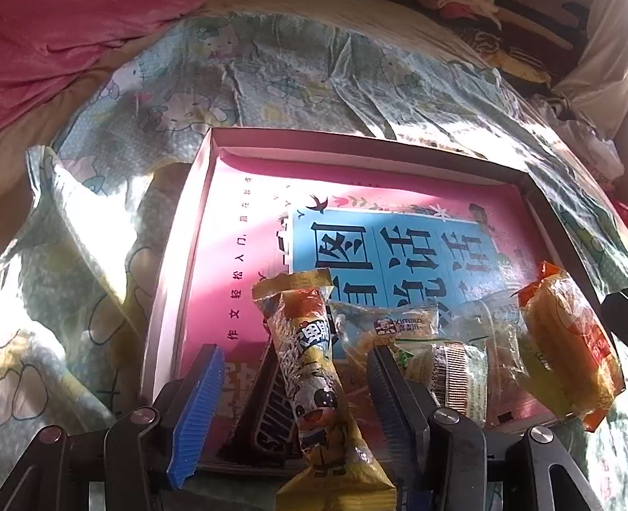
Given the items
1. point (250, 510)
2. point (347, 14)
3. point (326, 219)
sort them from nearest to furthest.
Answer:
1. point (250, 510)
2. point (326, 219)
3. point (347, 14)

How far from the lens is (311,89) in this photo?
366 millimetres

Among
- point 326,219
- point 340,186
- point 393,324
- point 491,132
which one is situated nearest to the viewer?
point 393,324

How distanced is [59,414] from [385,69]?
540 mm

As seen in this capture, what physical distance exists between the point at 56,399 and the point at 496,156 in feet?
1.586

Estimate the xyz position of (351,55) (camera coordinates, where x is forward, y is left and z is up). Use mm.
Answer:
(445, -60, 306)

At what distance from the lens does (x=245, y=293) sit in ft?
0.615

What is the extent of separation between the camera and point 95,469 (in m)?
0.055

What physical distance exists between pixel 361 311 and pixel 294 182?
0.126 m

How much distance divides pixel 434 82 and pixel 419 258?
1.337 ft

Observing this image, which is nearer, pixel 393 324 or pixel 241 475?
pixel 241 475

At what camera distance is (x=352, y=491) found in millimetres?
89

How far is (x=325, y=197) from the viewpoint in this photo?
24.6 cm

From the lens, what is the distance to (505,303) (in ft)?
0.541

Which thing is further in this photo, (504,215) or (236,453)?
(504,215)

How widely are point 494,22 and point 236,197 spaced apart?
5.418 ft

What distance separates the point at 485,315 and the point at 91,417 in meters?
0.201

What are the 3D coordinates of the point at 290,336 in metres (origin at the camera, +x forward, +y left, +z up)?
(0.129, 0.009, -0.032)

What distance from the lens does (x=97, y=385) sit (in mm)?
133

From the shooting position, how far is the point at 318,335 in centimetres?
13.0

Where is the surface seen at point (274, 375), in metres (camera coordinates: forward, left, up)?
(0.143, 0.018, -0.054)

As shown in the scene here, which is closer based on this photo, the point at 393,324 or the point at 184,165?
the point at 393,324

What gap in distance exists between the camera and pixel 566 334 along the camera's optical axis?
14.2 cm
